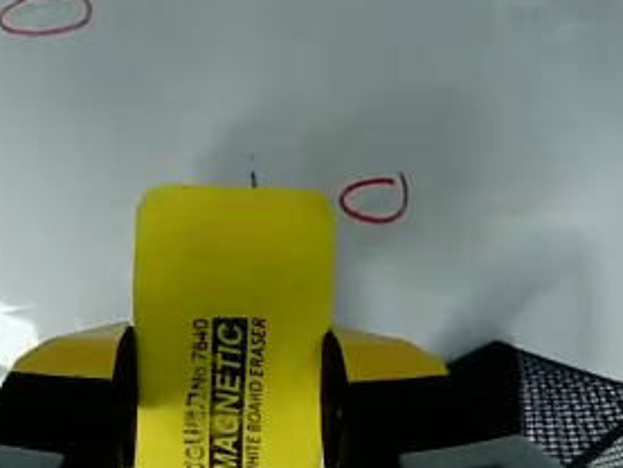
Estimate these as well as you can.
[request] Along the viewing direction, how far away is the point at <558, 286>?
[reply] 8.6 inches
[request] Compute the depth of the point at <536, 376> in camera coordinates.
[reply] 8.2 inches
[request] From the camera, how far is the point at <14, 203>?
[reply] 6.0 inches
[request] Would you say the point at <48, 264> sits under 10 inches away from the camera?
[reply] Yes
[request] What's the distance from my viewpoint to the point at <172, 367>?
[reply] 3.8 inches
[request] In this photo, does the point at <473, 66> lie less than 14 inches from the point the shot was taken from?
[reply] Yes
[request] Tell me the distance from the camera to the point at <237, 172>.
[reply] 6.9 inches
